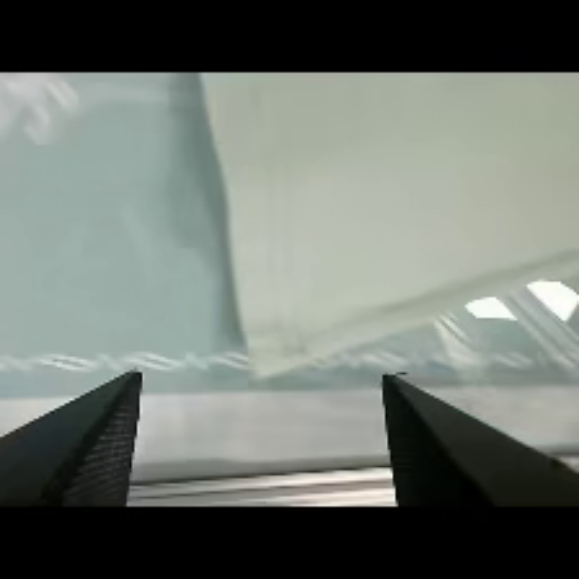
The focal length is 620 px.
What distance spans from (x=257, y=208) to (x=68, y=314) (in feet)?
0.298

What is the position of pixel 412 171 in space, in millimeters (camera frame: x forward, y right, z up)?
(253, 58, 52)

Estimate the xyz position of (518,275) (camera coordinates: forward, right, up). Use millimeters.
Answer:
(295, 118, 12)

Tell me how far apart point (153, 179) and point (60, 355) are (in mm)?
92

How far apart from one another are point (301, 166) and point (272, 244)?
0.115 ft

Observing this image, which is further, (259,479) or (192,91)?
(259,479)

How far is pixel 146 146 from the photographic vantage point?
22.7 centimetres

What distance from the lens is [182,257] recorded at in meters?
0.255

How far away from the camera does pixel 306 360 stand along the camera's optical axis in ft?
0.981

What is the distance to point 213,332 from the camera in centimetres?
27.8

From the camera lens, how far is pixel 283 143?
0.236 m

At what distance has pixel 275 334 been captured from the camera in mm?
286

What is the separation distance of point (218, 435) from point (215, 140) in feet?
0.505

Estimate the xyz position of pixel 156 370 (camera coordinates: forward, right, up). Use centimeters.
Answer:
(28.5, -5.2, -3.3)

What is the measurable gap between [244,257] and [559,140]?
0.140 meters

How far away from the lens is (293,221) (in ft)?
0.837

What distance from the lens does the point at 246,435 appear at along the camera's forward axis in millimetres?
320

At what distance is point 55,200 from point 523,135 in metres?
0.188

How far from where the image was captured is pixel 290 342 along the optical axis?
0.954ft

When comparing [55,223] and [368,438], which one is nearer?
[55,223]
